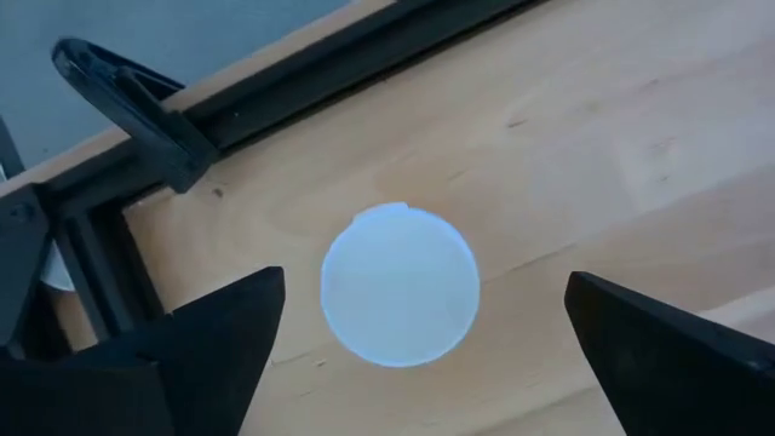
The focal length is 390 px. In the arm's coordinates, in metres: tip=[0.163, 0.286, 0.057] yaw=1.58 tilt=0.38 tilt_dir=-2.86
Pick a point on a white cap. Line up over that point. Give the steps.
White cap: at (400, 277)
Going straight down, the gripper lands at: (427, 289)
Gap right in the picture ≈ -0.007 m
Gap up in the picture ≈ 0.003 m
Picture right, in the arm's axes = (cos(yaw), sin(yaw)) = (cos(1.58), sin(1.58)) = (-0.009, 1.000)
Picture up, in the arm's axes = (-sin(yaw), cos(yaw)) = (-1.000, -0.009)
Move = gap right · picture right + gap up · picture up = -0.007 · (-0.009, 1.000) + 0.003 · (-1.000, -0.009) = (-0.003, -0.007) m
Goal = tip + move = (0.163, 0.286) + (-0.003, -0.007) = (0.160, 0.279) m
Length of the move = √((-0.003)² + (-0.007)²) = 0.008 m
Lined up already (within 0.02 m)? 0.008 < 0.02, so yes
